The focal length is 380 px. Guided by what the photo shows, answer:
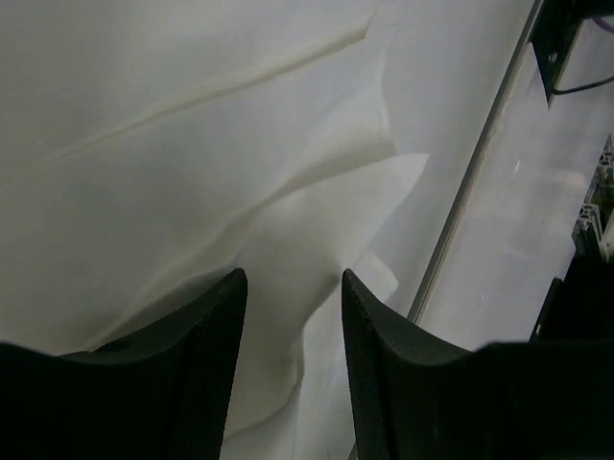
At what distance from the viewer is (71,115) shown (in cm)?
13.7

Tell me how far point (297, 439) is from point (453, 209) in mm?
254

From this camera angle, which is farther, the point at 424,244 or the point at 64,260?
the point at 424,244

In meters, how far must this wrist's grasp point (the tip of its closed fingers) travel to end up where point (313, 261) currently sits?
0.077

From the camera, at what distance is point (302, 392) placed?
0.254 metres

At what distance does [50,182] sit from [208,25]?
0.296 ft

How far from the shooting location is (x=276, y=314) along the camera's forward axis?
0.222m

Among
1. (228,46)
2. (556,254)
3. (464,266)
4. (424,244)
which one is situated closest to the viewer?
(228,46)

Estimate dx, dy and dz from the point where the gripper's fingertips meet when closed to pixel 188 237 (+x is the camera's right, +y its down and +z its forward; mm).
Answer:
(-49, -15, 25)

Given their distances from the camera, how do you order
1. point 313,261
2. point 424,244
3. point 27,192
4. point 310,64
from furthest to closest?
point 424,244
point 313,261
point 310,64
point 27,192

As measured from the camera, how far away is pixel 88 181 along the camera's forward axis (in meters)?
0.142

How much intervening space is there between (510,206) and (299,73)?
0.383m

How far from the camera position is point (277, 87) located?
189 mm

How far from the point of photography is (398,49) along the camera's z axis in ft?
0.847

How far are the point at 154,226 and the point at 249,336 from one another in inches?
3.49

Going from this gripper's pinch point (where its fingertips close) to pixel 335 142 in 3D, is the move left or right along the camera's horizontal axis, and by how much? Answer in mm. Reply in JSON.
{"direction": "right", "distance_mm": 23}

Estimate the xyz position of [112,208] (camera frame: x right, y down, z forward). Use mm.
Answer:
(-78, -10, 150)

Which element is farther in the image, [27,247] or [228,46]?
[228,46]

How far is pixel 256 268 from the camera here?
204 mm

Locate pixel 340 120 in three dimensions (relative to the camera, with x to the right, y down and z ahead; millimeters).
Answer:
(20, -68, 225)

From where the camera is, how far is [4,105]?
0.407 ft

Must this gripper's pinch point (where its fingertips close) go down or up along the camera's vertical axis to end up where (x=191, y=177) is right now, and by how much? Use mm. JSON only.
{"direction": "up", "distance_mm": 42}

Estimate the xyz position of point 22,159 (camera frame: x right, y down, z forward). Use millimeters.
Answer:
(-101, -26, 132)

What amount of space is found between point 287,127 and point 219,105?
4.1 centimetres

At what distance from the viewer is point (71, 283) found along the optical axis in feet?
0.484

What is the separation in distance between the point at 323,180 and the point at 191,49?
0.327ft
